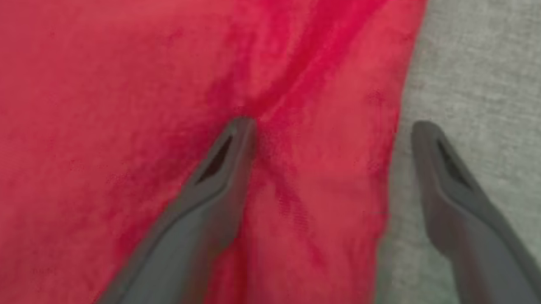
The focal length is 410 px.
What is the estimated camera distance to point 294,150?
10.0 cm

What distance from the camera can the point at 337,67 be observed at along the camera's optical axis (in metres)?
0.101

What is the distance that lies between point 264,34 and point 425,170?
54 mm

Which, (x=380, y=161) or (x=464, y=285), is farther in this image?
(x=380, y=161)

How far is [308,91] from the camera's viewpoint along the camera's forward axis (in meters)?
0.103

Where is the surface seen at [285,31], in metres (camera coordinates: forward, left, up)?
(0.105, -0.004, 0.032)

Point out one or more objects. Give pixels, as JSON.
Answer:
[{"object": "garment", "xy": [18, 63]}]

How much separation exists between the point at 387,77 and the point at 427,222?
36 millimetres

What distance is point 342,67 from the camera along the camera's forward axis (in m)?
0.100

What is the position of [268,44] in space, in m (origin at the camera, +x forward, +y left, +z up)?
(0.106, 0.001, 0.028)

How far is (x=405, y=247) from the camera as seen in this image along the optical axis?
0.094 m

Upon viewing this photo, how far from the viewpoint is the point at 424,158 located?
88 mm

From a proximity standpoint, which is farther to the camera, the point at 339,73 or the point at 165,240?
the point at 339,73

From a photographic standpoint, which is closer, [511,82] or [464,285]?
[464,285]

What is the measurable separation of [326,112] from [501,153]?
0.144 feet

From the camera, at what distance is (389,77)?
0.097 m

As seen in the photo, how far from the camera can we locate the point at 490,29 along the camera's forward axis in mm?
98
